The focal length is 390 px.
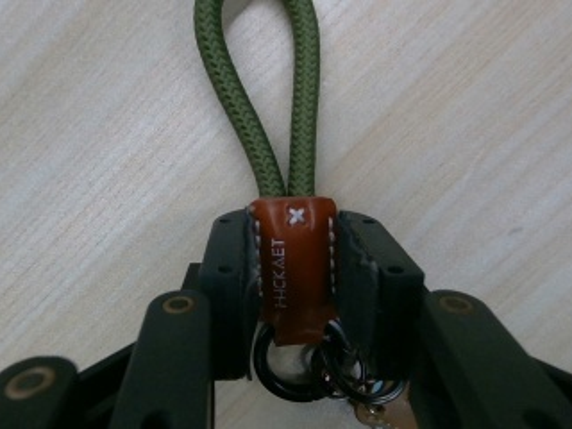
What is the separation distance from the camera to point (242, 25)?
0.355ft

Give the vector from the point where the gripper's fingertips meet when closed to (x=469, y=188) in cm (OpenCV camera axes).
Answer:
(5.0, -1.5, 0.2)

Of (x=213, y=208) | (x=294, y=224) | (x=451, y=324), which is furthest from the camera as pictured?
(x=213, y=208)

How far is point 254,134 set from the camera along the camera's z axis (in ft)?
0.34

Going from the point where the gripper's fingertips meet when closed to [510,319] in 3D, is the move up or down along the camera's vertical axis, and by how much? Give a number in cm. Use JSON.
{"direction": "down", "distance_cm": 2.4}

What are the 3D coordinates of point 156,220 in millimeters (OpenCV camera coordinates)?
(-37, 2, 110)

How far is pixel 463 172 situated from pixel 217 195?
72mm

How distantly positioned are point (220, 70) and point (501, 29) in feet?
0.27

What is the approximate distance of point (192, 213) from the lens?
0.11 m

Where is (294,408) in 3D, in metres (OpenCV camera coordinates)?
(0.002, 0.058, 0.116)

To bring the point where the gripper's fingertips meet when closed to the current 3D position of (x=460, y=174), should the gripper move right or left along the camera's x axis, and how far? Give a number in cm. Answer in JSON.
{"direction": "right", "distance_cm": 4.8}

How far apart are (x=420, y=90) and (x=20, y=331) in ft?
0.45

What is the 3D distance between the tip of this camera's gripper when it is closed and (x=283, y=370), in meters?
0.04

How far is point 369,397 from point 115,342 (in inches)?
2.86

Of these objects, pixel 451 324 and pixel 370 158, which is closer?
pixel 451 324

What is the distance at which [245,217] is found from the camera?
3.52 inches

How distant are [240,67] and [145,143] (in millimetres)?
35

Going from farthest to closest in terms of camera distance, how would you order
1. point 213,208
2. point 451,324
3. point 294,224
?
point 213,208, point 294,224, point 451,324

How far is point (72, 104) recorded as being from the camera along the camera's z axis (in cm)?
10.6

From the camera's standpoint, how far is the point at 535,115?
0.380 feet

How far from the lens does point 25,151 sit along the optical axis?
0.11 meters

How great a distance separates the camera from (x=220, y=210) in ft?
0.36

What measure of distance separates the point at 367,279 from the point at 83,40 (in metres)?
0.10

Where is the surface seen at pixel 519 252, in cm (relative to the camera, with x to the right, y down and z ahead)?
(6.9, 1.1, 11.8)

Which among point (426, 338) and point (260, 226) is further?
point (260, 226)

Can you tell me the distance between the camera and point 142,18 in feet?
0.35

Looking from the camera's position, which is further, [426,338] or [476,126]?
[476,126]
